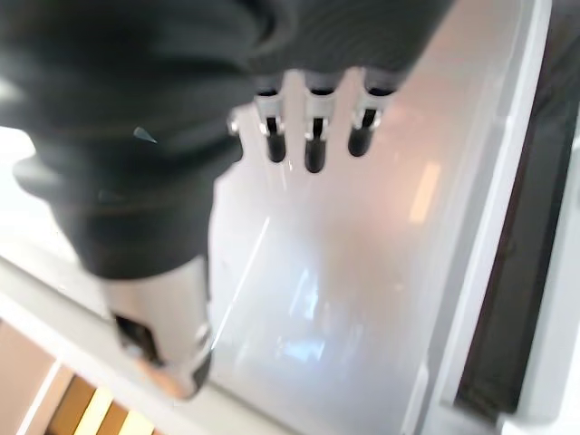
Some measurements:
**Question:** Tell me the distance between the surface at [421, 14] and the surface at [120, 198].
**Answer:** 0.08 m

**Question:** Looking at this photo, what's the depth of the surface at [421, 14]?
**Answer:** 0.06 m

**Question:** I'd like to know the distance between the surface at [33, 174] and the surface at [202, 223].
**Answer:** 0.04 m

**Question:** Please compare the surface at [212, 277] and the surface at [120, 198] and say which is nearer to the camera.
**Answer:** The surface at [120, 198]

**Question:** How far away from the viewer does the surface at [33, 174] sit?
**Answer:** 0.06 m

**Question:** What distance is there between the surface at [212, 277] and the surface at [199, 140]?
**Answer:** 0.29 m

